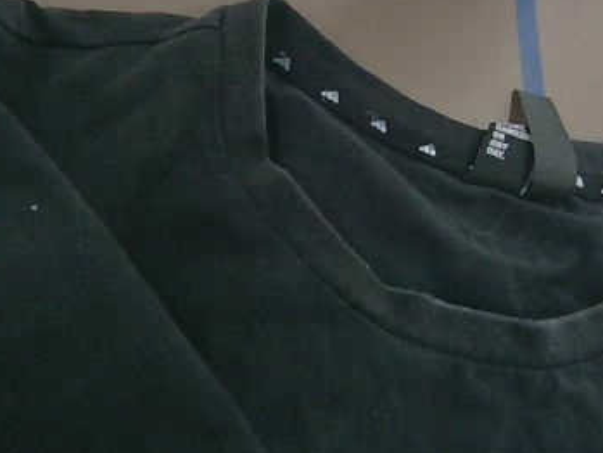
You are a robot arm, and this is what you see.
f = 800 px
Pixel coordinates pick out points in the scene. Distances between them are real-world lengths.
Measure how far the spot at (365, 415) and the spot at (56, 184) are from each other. 110 millimetres
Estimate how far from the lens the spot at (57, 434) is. 194 millimetres
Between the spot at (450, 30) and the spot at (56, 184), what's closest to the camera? the spot at (56, 184)
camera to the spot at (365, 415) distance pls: 239 millimetres
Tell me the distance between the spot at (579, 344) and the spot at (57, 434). 170 millimetres
